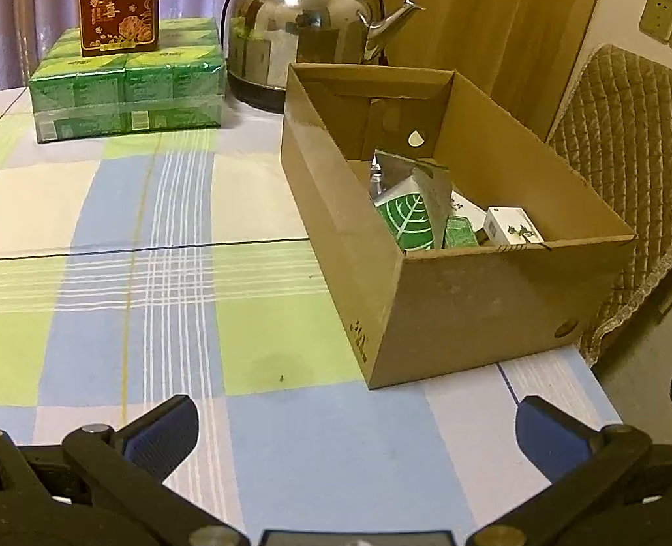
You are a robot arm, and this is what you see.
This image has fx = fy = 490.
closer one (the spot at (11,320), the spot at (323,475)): The spot at (323,475)
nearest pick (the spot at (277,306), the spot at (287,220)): The spot at (277,306)
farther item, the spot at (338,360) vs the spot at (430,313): The spot at (338,360)
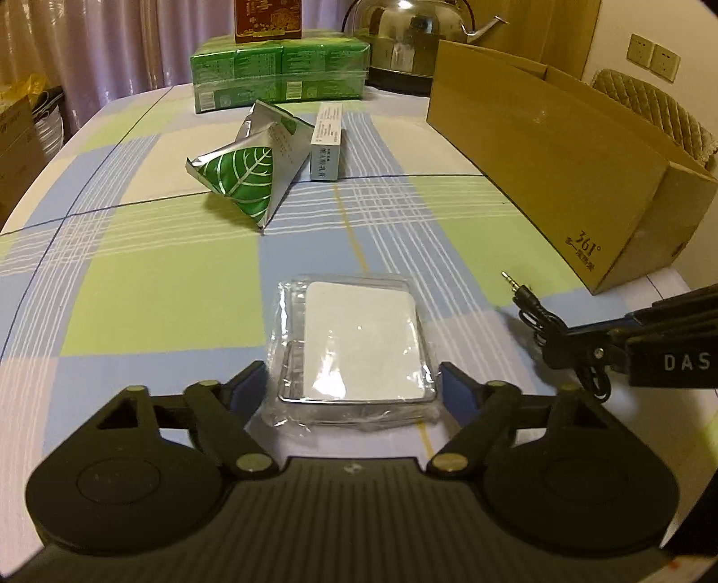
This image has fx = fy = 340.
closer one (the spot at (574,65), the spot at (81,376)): The spot at (81,376)
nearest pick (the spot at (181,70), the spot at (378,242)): The spot at (378,242)
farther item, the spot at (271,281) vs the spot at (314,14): The spot at (314,14)
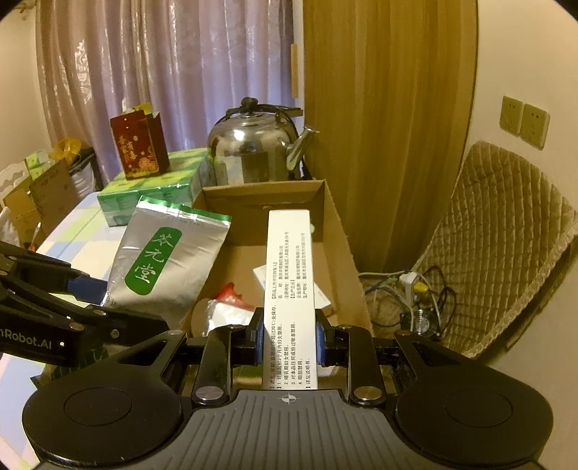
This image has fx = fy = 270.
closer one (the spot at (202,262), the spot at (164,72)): The spot at (202,262)
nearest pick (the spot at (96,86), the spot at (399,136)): The spot at (399,136)
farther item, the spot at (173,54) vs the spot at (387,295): The spot at (173,54)
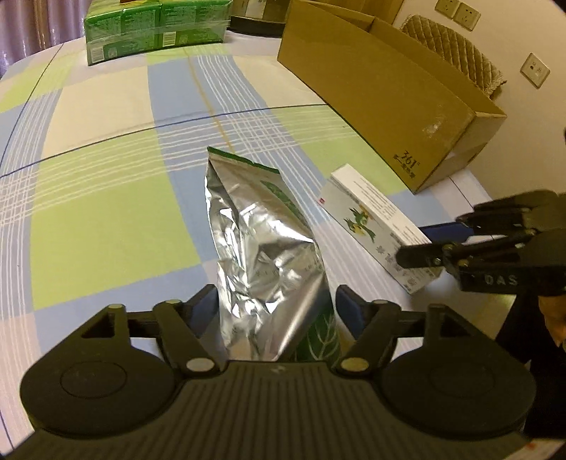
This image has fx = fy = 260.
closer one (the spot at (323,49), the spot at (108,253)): The spot at (108,253)
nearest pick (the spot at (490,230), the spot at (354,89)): The spot at (490,230)
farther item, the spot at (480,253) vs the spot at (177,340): The spot at (480,253)
